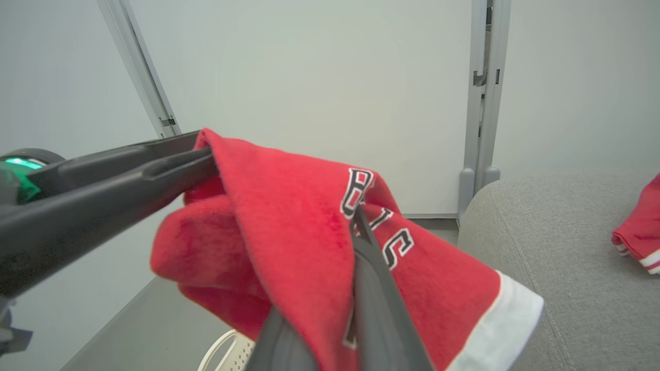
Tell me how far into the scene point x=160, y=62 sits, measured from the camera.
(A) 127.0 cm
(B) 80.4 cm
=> B
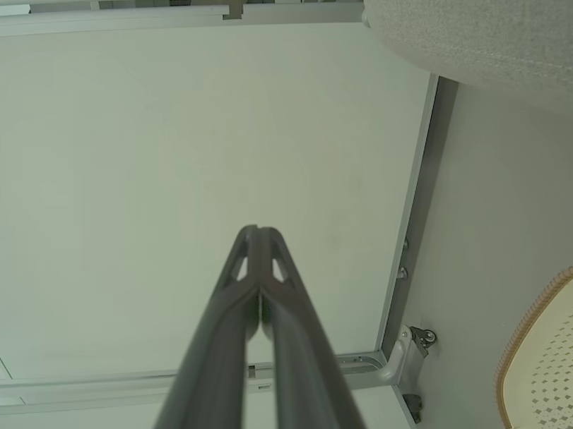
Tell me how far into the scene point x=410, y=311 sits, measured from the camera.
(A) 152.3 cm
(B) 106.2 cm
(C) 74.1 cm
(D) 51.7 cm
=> B
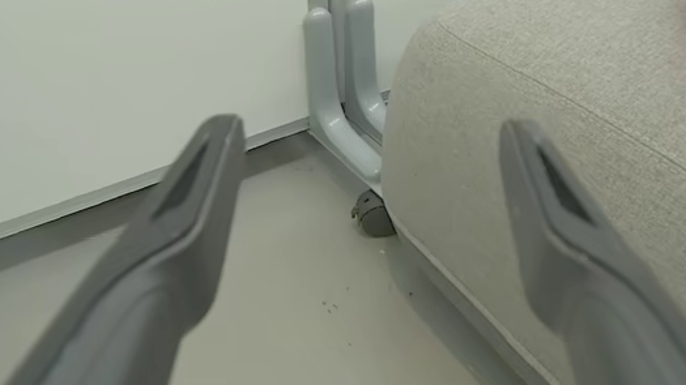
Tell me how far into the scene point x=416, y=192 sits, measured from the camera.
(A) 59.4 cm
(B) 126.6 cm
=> A
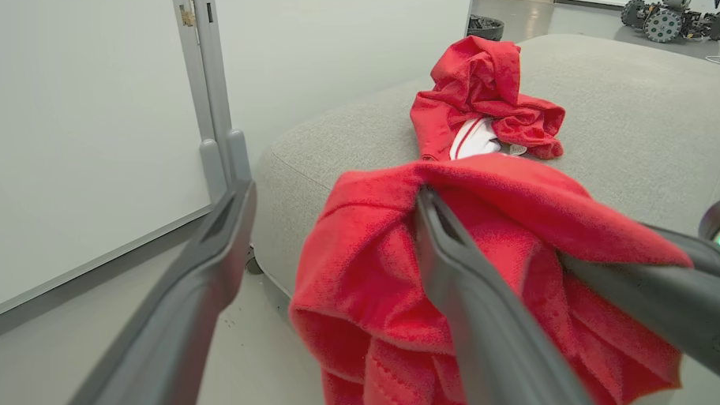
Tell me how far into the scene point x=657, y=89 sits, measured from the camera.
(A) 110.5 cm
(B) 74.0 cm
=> B
